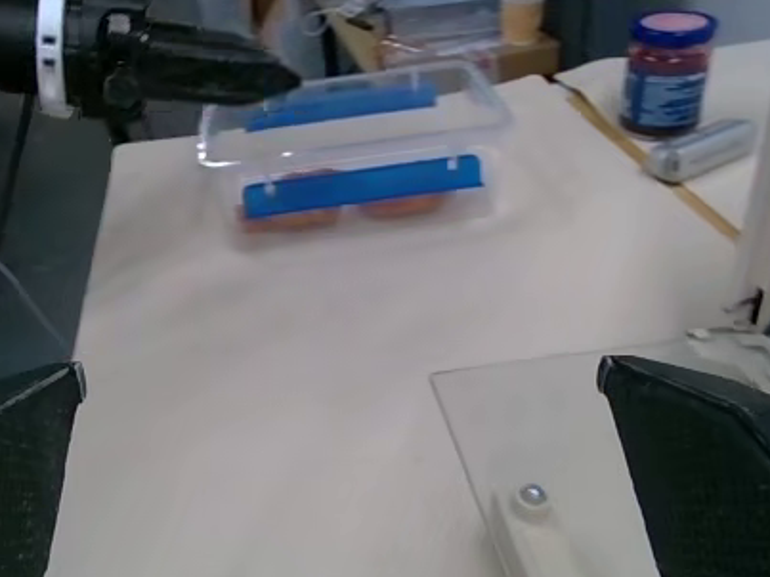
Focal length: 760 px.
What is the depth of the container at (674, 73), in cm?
52.6
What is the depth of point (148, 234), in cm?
53.8
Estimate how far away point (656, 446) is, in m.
0.09
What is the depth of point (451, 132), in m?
0.46
